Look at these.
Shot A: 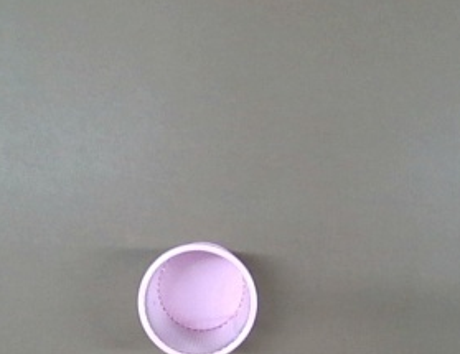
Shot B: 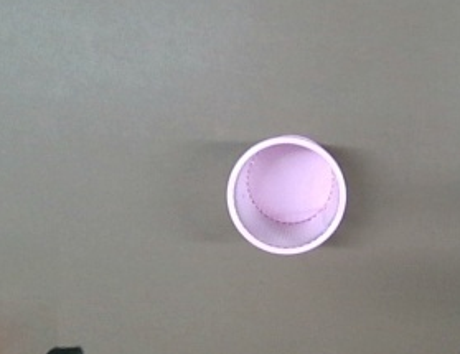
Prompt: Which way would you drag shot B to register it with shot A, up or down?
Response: down

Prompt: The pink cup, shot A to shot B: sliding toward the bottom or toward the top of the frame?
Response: toward the top

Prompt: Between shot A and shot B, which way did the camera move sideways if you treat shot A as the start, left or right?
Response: left

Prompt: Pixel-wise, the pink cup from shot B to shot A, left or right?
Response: left

